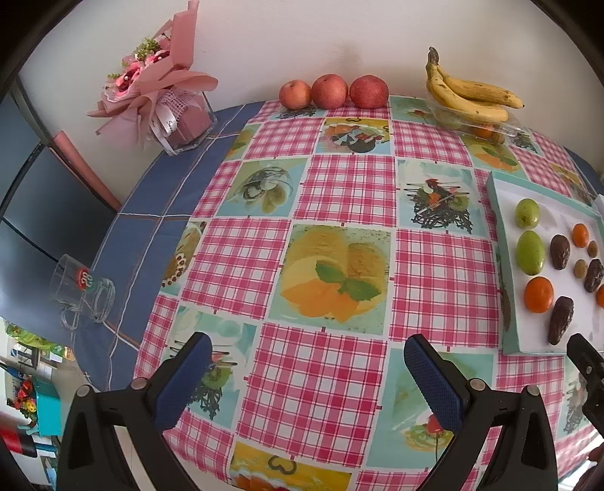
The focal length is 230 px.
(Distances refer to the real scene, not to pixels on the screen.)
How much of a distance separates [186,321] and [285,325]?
0.398 ft

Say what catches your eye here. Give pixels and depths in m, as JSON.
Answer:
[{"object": "pink checked tablecloth", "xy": [350, 188], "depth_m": 0.274}]

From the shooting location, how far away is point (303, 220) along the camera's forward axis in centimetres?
26.4

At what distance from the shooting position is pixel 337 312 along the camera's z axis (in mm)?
211

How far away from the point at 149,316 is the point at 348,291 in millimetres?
256

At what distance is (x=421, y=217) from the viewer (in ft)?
0.772

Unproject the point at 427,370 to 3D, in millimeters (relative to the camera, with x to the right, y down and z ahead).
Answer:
(50, 43, 79)

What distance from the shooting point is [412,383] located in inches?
6.54

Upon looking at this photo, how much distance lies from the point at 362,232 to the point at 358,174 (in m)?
0.092

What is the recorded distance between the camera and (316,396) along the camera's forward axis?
0.179 m

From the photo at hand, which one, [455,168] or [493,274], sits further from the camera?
[455,168]

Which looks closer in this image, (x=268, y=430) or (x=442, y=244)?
(x=268, y=430)

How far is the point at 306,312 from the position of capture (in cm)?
21.7

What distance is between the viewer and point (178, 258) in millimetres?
284

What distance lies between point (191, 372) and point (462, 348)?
0.213 meters

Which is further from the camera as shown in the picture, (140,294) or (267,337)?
(140,294)

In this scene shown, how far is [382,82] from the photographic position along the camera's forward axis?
1.037ft

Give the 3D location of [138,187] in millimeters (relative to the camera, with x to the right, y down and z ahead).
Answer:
(-392, -183, 418)
